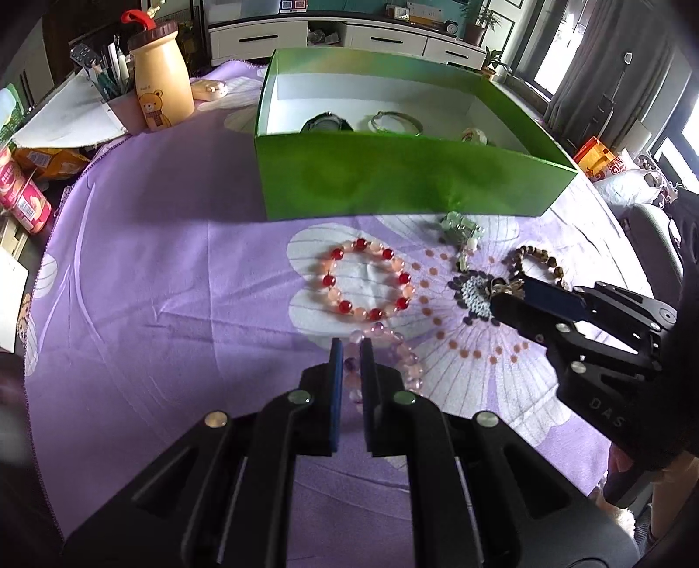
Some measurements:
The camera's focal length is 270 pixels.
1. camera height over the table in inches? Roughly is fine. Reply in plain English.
The camera is at 6 inches.
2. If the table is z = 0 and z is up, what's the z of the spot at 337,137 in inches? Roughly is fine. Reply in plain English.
Its height is 3 inches.
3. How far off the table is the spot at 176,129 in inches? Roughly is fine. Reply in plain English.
Its height is 0 inches.
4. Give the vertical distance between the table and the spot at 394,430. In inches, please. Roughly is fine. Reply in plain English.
Its height is 3 inches.
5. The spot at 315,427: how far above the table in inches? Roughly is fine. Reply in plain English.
Its height is 3 inches.
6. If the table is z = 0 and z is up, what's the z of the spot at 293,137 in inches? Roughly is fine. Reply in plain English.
It's 3 inches up.
